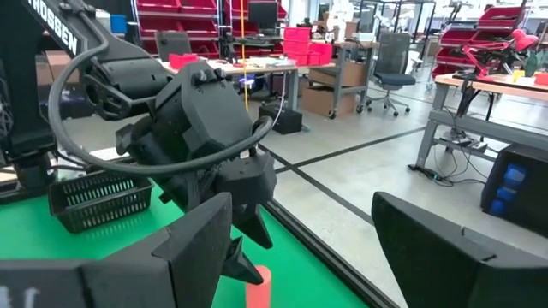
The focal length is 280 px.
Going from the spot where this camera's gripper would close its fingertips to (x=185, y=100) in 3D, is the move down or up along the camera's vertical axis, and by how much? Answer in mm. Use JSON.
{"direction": "up", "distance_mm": 62}

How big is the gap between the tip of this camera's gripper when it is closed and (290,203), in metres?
1.918

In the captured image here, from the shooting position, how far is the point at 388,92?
4409mm

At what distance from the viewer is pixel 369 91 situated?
4.545m

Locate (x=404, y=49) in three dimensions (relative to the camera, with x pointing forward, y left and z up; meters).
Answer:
(3.840, -1.776, 1.483)

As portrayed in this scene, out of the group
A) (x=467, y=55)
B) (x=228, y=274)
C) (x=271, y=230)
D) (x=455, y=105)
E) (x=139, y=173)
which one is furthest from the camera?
(x=455, y=105)

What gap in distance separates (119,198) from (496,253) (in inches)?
20.21

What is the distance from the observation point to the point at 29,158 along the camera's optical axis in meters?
0.519

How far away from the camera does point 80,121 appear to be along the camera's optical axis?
123.48 inches

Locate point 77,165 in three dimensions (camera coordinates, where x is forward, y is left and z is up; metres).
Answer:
(0.607, 0.437, -0.021)

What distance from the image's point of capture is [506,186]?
1.883 metres

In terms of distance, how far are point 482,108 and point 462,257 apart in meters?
3.536

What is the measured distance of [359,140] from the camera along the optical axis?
315.4 cm

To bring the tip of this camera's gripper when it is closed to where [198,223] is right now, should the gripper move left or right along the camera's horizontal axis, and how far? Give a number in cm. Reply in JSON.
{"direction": "left", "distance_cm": 3.2}

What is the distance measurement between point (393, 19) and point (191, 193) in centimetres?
549.0

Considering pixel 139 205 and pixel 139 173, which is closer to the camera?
pixel 139 173

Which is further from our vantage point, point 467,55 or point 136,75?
point 467,55

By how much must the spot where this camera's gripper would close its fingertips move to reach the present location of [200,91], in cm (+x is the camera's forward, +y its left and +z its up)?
(11.6, 7.2, 7.0)

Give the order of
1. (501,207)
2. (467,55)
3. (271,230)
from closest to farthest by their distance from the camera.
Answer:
(271,230) < (501,207) < (467,55)

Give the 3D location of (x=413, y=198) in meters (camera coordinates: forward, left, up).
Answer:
(2.134, -1.051, -0.330)

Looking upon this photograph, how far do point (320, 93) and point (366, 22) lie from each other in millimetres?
1627

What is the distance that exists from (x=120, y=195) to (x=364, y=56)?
13.180 feet

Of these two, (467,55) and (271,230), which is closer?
(271,230)

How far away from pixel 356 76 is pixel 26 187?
12.594 feet

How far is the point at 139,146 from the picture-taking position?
10.26 inches

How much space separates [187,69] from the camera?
0.724 ft

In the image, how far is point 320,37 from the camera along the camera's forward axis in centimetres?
351.8
